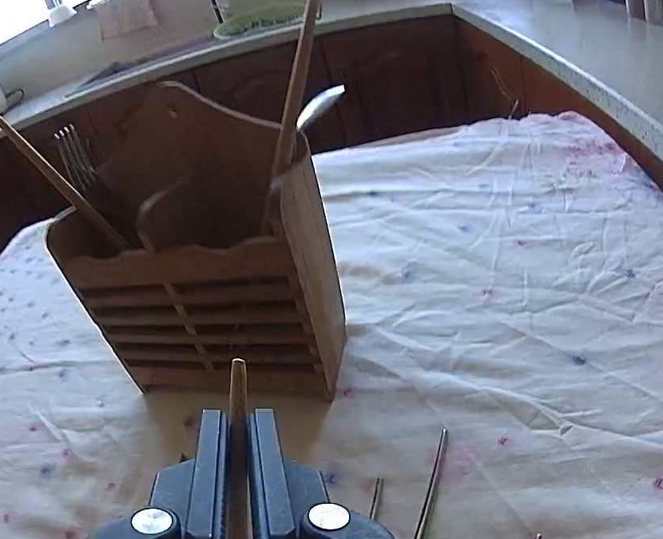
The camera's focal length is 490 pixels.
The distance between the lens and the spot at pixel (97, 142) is 1.339 m.
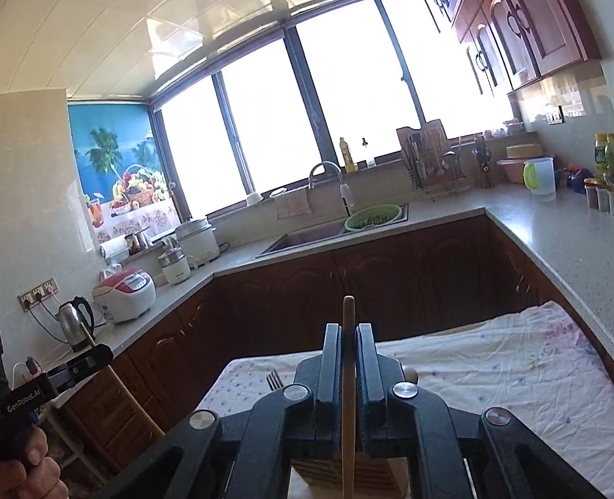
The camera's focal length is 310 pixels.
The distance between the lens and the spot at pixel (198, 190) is 2.429 m.
